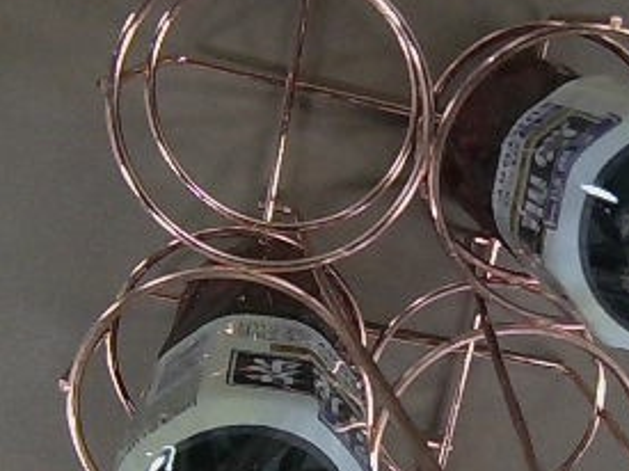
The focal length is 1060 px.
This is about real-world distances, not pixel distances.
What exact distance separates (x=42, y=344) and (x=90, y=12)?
0.13 m

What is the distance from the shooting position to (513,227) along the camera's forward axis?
298 millimetres

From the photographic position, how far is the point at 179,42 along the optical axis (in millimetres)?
407

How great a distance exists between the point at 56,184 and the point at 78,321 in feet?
0.18

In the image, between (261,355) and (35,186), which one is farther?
(35,186)

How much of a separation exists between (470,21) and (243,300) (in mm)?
134

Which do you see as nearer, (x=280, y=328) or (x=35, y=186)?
(x=280, y=328)

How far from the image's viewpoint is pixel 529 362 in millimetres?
422

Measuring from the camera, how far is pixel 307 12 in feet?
1.31

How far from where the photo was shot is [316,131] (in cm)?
41.0

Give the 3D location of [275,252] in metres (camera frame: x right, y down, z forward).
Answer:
(-0.014, 0.007, 0.408)

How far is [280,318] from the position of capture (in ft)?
1.09

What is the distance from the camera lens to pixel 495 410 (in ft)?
1.41

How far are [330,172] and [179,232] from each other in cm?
6.0

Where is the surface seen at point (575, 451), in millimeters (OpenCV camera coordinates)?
(108, 90, 429)

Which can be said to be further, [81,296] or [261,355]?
[81,296]

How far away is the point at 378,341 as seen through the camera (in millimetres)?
418

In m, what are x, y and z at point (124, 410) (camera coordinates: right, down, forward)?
(-0.076, 0.071, 0.439)

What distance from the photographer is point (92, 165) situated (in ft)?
1.38

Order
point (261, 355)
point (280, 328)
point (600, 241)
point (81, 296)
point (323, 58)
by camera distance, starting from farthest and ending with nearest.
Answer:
point (81, 296) → point (323, 58) → point (280, 328) → point (261, 355) → point (600, 241)

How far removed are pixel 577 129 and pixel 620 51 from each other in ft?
0.46

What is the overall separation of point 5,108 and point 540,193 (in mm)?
228

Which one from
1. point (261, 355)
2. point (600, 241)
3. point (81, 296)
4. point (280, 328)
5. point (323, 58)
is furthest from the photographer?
point (81, 296)
